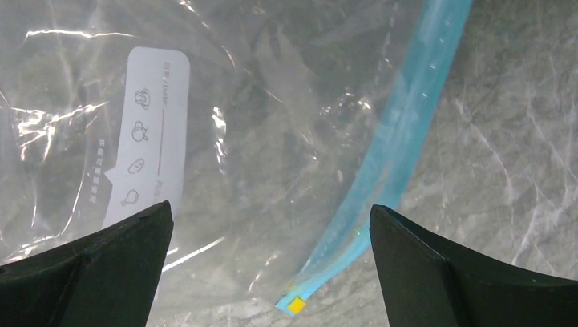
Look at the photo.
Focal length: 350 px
Seen from the camera, the point at (72, 174) lies at a depth of 23.9 cm.
Seen from the camera, the point at (78, 74) lies at a depth of 22.7 cm.
The distance between the lens and the point at (44, 90) is 22.9 cm.
The scene depth at the point at (85, 58) is 22.5 cm.
The segment joining the point at (257, 265) and the point at (39, 255) has a length of 17.6 cm.
